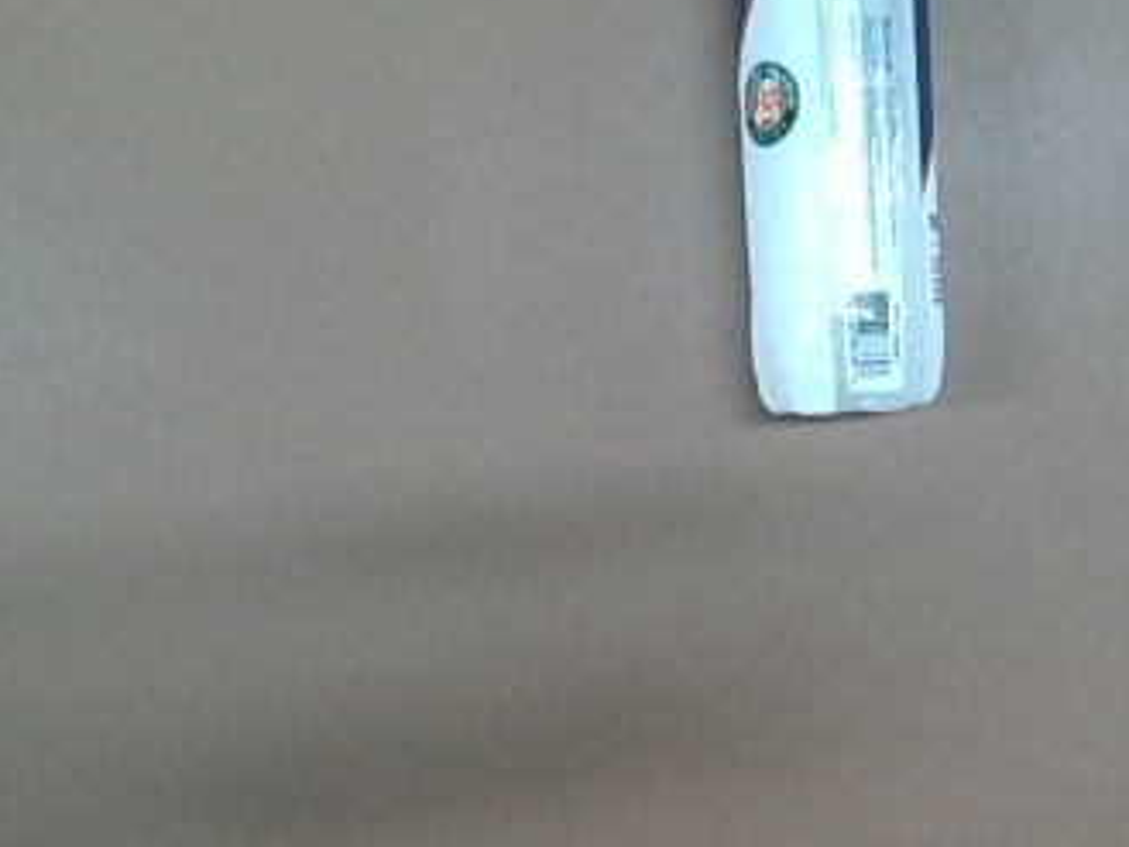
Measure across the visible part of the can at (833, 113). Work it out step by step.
True size ≈ 7.0 cm
Opposite edges: (741, 119), (932, 108)
Size in pixels = √((932 - 741)² + (119 - 108)²) = 191 px
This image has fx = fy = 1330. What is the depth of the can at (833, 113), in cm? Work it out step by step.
Depth = focal length · true size / size in pixels = 1330 · 7.0 / 191 = 48.7 cm
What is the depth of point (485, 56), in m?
0.544
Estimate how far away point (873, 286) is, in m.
0.483
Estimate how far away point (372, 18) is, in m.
0.542
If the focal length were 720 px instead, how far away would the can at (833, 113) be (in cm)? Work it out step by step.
Depth = focal length · true size / size in pixels = 720 · 7.0 / 191 = 26.4 cm
